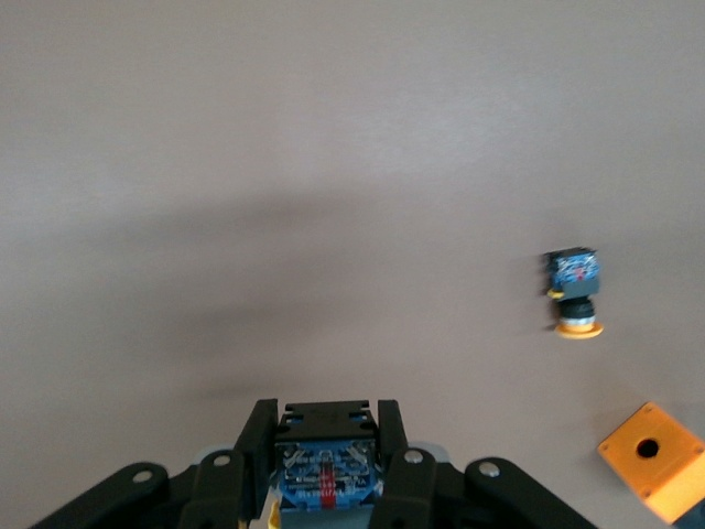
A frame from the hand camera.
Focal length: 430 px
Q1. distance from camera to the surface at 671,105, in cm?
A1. 35.9 centimeters, roughly.

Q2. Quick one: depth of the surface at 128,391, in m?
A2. Estimated at 0.421 meters.

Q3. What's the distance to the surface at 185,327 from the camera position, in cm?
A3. That's 40.7 centimeters.

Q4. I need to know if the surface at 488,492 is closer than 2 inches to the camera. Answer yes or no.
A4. no

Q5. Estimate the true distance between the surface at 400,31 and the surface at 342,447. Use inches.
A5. ~13.0 inches

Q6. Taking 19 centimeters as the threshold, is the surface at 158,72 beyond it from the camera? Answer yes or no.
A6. yes

